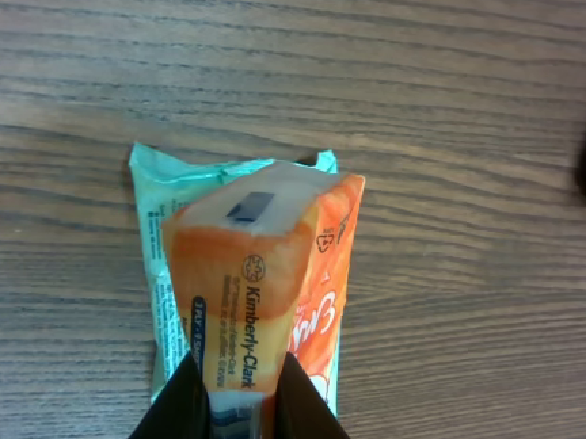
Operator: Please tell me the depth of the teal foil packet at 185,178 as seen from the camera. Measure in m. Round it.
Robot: About 0.15 meters.
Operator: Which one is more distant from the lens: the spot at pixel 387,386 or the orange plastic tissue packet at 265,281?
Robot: The spot at pixel 387,386.
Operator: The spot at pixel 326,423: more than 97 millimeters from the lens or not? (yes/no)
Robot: No.
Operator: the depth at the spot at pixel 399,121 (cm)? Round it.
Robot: About 21 centimeters.
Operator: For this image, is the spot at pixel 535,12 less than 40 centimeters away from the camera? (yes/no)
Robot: Yes.
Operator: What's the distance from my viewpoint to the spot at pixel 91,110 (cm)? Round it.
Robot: About 15 centimeters.
